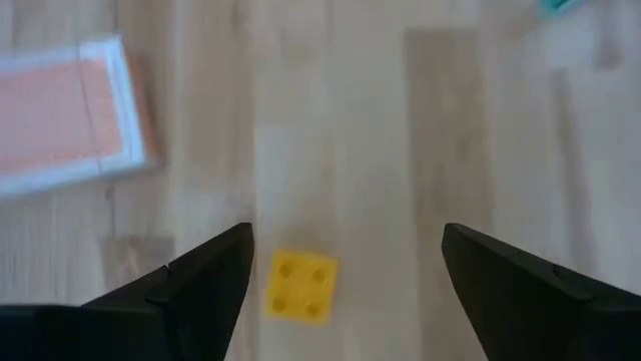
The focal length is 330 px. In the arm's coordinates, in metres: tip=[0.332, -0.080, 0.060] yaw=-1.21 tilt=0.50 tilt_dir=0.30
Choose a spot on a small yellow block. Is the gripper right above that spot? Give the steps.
Small yellow block: at (301, 286)
Going straight down, the gripper lands at: (337, 237)
Gap right in the image ≈ -0.018 m
Gap up in the image ≈ -0.023 m
Image right, in the arm's axes = (cos(yaw), sin(yaw)) = (cos(-1.21), sin(-1.21)) = (0.353, -0.936)
Image up, in the arm's axes = (-sin(yaw), cos(yaw)) = (0.936, 0.353)
Move = gap right * image right + gap up * image up = -0.018 * (0.353, -0.936) + (-0.023) * (0.936, 0.353) = (-0.028, 0.009) m
Goal = tip + move = (0.332, -0.080) + (-0.028, 0.009) = (0.304, -0.071) m
Length of the move = sqrt((-0.028)^2 + 0.009^2) = 0.029 m
Lined up (within 0.02 m)? 0.029 >= 0.02, so no
